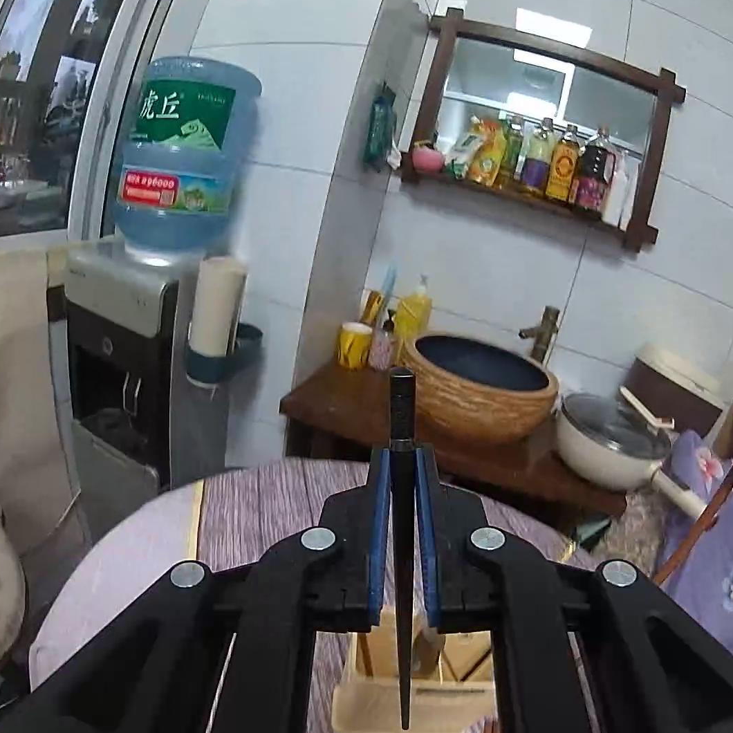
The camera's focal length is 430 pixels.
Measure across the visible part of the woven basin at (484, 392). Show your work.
True size: about 33.0 cm
Edge pixels: (403, 363), (545, 417)
Size in pixels = sqrt((545 - 403)^2 + (417 - 363)^2) = 152 px
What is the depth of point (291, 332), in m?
0.915
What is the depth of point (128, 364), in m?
0.698
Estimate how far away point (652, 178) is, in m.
0.969
